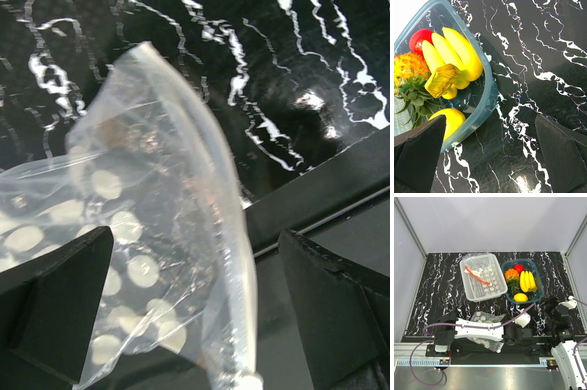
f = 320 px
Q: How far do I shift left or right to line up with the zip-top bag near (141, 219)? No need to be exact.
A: left by 0.05m
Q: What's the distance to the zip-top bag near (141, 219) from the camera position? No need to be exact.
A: ~0.27m
